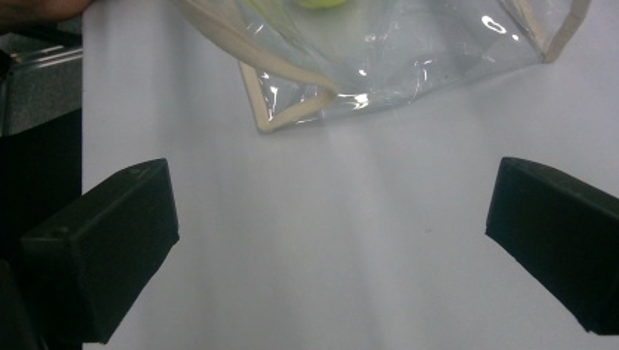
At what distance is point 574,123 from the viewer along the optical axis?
9.32 inches

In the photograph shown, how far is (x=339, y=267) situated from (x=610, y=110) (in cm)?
23.6

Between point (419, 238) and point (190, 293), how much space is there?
163 mm

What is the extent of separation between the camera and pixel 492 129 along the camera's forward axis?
0.241 metres

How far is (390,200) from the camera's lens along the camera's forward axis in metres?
0.229

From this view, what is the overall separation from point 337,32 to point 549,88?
178mm

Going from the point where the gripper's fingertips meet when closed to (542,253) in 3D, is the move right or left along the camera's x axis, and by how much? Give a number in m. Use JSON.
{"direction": "right", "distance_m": 0.045}

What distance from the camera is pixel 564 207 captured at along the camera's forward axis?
6.7 centimetres

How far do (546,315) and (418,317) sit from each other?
79 mm

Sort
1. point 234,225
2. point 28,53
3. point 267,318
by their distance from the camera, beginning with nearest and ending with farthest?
point 267,318 → point 234,225 → point 28,53

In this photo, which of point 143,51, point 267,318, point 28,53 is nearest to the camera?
point 267,318

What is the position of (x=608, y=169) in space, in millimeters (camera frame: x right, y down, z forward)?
(212, -3, 223)

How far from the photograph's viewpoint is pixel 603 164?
22.5cm

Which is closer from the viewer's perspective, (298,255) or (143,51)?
(298,255)

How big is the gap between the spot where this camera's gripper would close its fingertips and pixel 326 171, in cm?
12.8

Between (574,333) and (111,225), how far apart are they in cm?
25.5

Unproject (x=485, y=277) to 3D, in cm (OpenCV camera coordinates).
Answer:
(11.6, 6.8, 20.7)

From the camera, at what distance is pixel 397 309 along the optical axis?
205 millimetres

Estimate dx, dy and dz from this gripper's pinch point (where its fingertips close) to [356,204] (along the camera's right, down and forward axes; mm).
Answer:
(26, 15, 117)

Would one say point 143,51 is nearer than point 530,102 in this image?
No

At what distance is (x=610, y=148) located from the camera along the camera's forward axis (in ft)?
0.749

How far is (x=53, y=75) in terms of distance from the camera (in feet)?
3.818

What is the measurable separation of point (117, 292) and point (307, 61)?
247 mm

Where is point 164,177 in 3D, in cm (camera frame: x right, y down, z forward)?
(-3.9, 0.1, 8.4)

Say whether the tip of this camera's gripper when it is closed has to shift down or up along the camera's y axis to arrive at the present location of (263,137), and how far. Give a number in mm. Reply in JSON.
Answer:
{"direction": "up", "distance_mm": 36}

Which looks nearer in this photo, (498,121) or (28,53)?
(498,121)

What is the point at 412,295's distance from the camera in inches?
8.14
